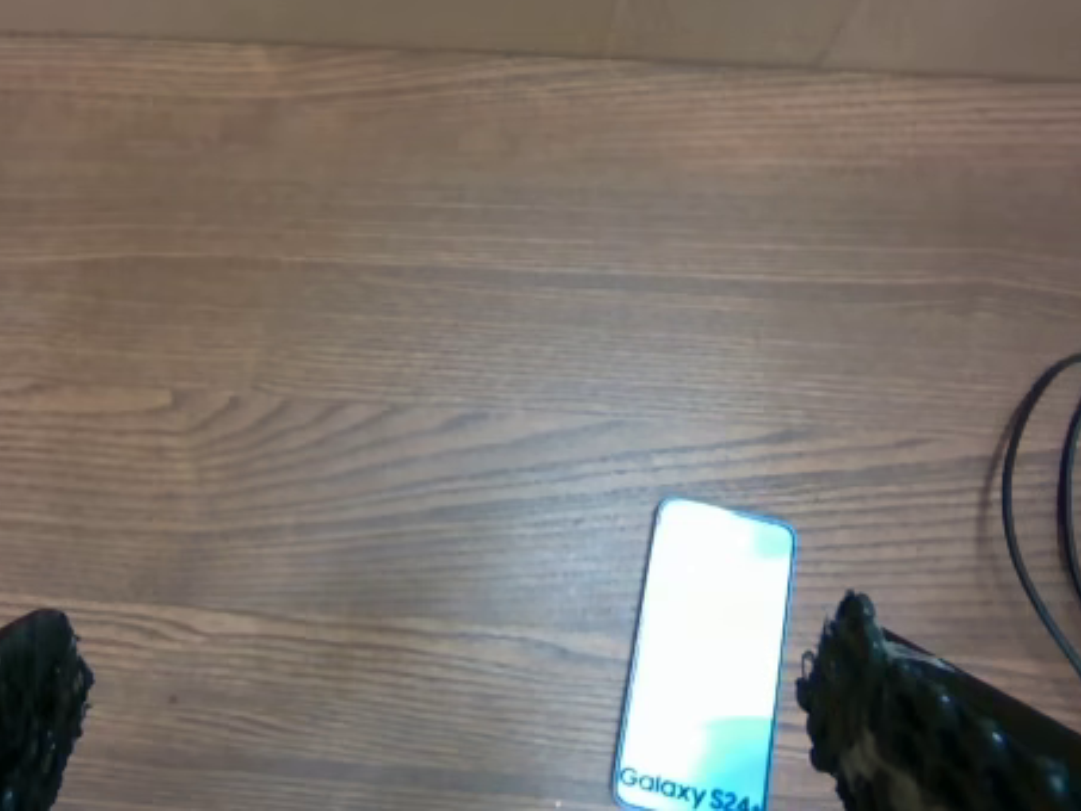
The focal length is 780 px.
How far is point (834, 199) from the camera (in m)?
0.493
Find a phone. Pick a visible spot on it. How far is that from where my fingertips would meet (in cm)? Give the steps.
Where the fingertips would meet: pixel (452, 657), depth ≈ 9.5 cm
Phone: pixel (705, 676), depth ≈ 40.1 cm
Forward = object depth - fingertip depth = 40.1 - 9.5 = 30.6 cm
Right of the fingertips ≈ 12.8 cm
Down from the fingertips ≈ 11.9 cm
Straight-line distance = sqrt(forward^2 + right^2 + down^2) = sqrt(30.6^2 + 12.8^2 + 11.9^2) = 35.2 cm
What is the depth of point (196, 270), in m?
0.483
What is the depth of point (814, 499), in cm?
43.5
